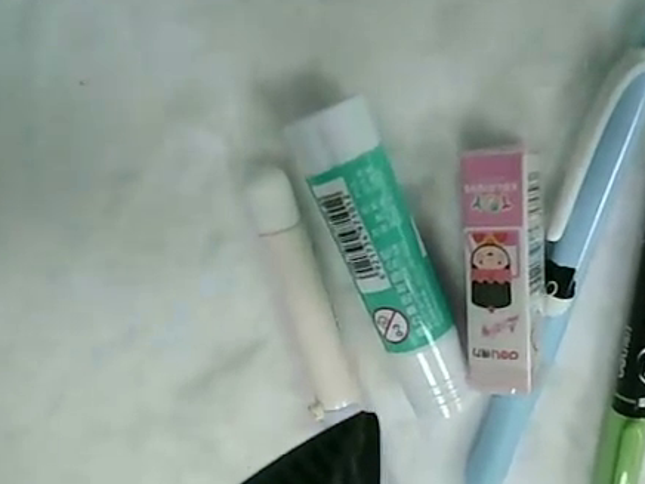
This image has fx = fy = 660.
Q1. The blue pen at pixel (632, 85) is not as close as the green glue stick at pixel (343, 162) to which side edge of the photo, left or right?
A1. left

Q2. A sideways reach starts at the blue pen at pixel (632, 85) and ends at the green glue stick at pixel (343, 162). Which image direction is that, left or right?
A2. left

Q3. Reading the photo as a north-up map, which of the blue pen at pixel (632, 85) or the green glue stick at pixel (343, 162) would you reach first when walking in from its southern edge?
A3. the green glue stick

